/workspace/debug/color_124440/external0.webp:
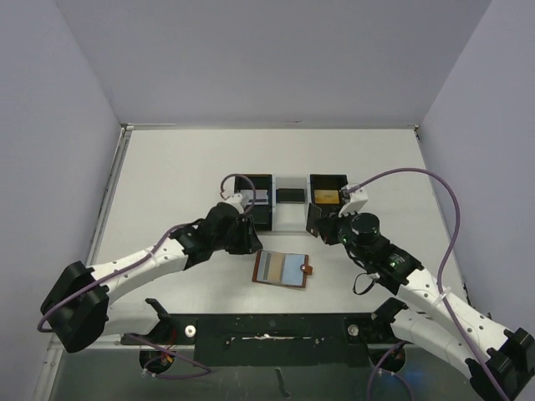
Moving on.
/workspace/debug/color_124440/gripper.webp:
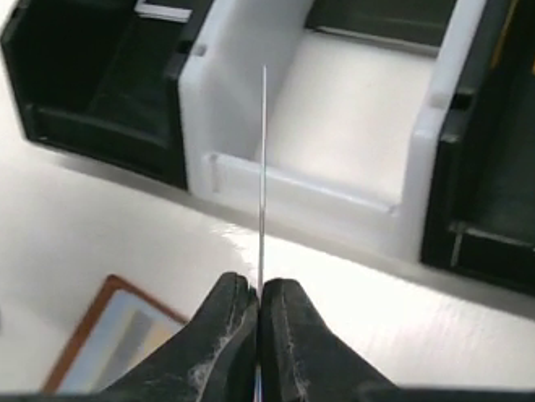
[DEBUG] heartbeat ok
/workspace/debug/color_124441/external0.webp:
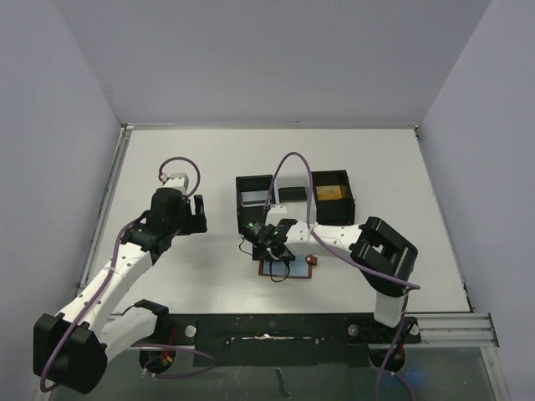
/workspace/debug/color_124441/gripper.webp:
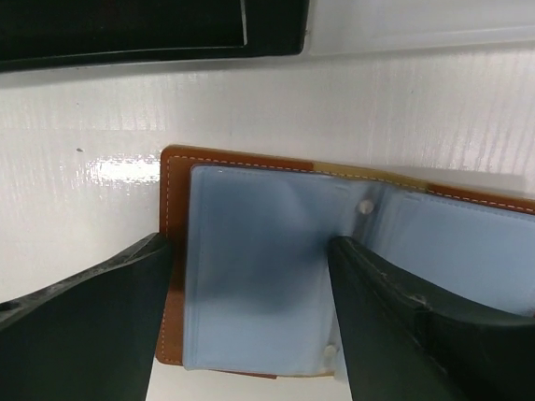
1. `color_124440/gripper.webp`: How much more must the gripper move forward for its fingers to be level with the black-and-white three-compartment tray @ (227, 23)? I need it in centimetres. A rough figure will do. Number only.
17
